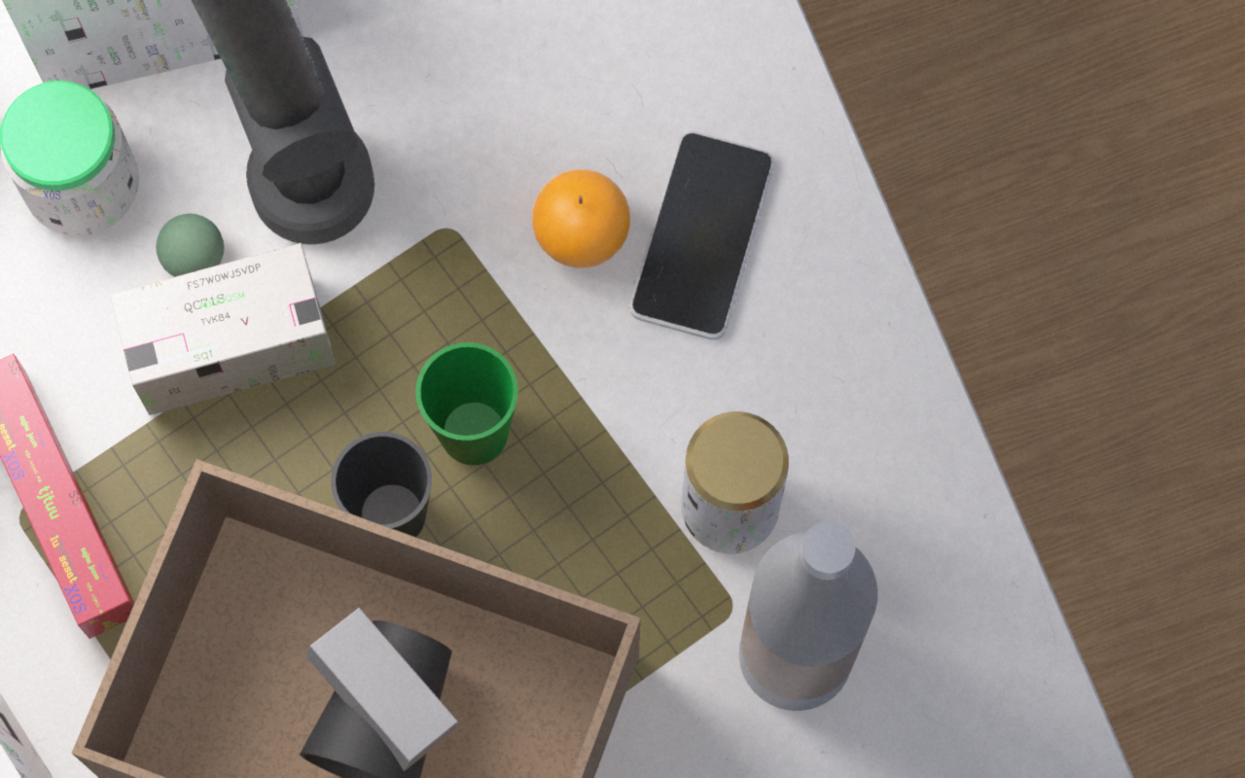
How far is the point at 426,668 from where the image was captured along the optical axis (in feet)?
5.882

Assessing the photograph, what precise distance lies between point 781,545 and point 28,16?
618 mm

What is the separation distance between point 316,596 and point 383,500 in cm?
7.9

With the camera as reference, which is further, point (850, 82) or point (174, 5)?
point (850, 82)

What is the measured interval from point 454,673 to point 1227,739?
923 mm

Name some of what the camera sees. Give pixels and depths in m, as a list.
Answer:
- block (381, 688): 1.766 m
- ball (189, 244): 1.898 m

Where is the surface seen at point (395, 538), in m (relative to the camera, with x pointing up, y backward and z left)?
(-0.094, -1.762, 0.143)

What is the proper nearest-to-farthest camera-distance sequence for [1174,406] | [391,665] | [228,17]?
[228,17] → [391,665] → [1174,406]

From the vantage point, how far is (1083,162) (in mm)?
2659

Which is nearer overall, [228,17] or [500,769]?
[228,17]

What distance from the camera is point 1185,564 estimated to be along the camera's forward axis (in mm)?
2546

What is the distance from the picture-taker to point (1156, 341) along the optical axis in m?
2.607

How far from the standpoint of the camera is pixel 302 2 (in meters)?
2.000

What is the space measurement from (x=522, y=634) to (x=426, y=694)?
0.371 feet

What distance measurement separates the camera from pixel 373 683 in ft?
5.794

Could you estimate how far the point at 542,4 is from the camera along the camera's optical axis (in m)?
2.000

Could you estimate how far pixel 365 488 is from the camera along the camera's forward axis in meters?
1.876

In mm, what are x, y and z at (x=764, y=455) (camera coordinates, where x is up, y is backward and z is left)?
(-42, -1776, -90)
